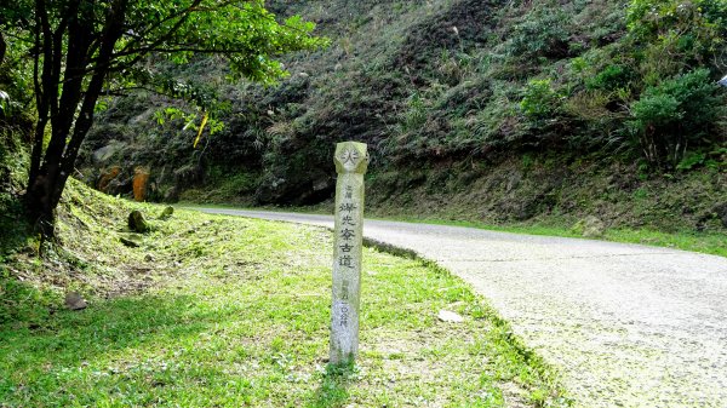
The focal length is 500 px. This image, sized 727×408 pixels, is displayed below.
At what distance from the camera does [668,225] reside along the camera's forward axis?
31.1 feet

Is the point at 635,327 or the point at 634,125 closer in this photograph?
the point at 635,327

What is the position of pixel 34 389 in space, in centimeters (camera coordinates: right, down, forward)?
(-219, 123, 336)

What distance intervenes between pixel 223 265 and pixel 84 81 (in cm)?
375

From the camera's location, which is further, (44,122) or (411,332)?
(44,122)

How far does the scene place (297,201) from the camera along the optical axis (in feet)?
64.2

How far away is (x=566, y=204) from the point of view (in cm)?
1168

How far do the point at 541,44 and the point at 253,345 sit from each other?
1471 centimetres

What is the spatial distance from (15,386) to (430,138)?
1420 cm

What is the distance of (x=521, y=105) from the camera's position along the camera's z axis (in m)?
13.0

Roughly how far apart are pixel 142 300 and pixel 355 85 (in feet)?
54.4

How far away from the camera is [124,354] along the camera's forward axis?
4.05 metres

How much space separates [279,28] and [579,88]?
28.8ft

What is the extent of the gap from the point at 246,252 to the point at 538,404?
600cm

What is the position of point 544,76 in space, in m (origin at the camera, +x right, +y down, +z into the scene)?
(5.33, -3.74, 14.84)

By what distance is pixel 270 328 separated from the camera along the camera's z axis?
14.7 feet

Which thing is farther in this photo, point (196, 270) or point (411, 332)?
point (196, 270)

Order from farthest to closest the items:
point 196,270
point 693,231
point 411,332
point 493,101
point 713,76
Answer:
point 493,101, point 713,76, point 693,231, point 196,270, point 411,332

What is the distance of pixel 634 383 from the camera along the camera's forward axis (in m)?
3.03

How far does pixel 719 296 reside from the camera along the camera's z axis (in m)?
4.93

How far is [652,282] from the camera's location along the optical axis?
5.49 meters

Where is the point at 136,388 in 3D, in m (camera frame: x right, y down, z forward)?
(-1.49, 1.21, 3.32)

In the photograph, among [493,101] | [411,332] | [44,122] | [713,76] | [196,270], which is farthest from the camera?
[493,101]
